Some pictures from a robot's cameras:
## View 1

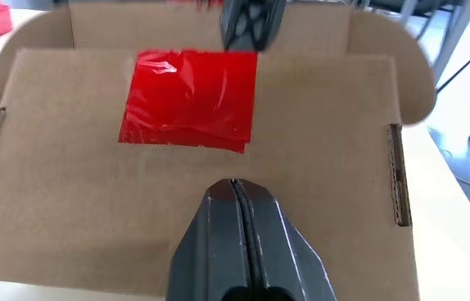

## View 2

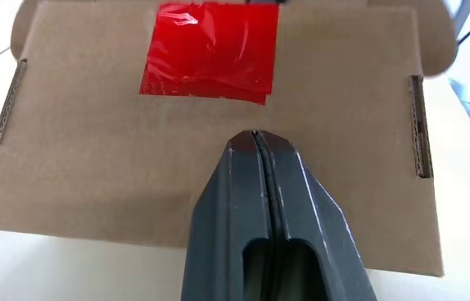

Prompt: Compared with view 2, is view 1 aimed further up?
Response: yes

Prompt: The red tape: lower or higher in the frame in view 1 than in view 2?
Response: lower

